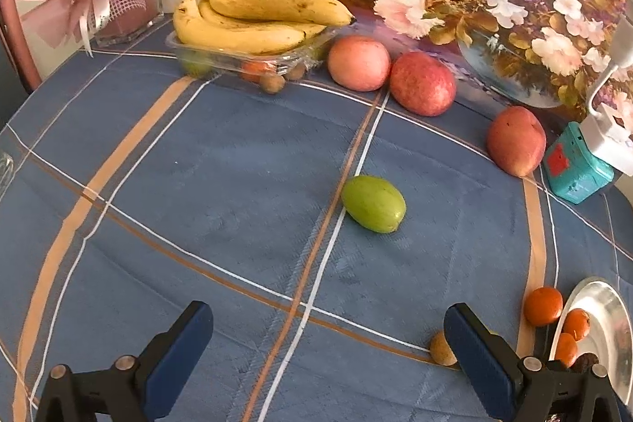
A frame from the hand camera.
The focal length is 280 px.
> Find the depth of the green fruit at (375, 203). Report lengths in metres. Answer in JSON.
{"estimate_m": 0.195}
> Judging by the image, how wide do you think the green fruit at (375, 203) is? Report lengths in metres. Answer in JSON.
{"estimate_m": 0.049}
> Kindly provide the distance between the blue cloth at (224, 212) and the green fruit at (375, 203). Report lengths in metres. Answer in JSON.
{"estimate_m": 0.115}
